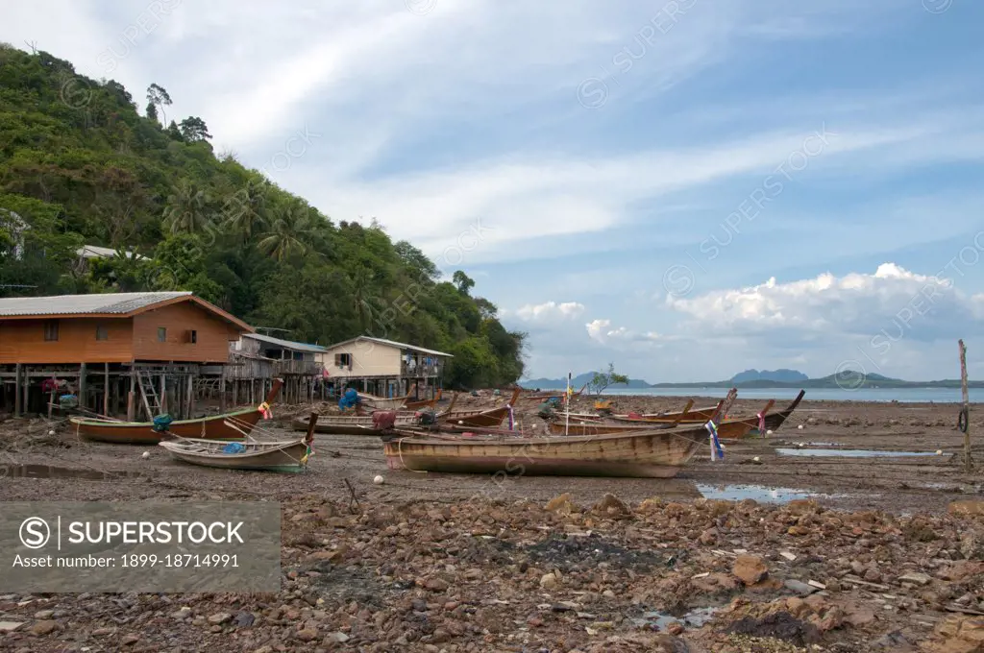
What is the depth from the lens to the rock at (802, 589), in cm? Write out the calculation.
Edge pixels: (783, 581), (814, 593)
Physical span across the line of sight ≈ 34.3 cm
Apparent span = √((814 - 783)² + (593 - 581)²) = 33 px
Focal length ≈ 770 px
Distance from the camera = focal length × physical span / apparent span = 770 × 34.3 / 33 = 800.3 cm
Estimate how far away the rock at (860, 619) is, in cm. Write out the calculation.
Edge pixels: (847, 621), (873, 612)
Physical span across the line of sight ≈ 25.5 cm
Apparent span = √((873 - 847)² + (621 - 612)²) = 28 px
Distance from the camera = focal length × physical span / apparent span = 770 × 25.5 / 28 = 701.2 cm
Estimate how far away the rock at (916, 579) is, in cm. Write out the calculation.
Edge pixels: (899, 576), (930, 582)
Physical span across the line of sight ≈ 34.1 cm
Apparent span = √((930 - 899)² + (582 - 576)²) = 32 px
Distance from the camera = focal length × physical span / apparent span = 770 × 34.1 / 32 = 820.5 cm
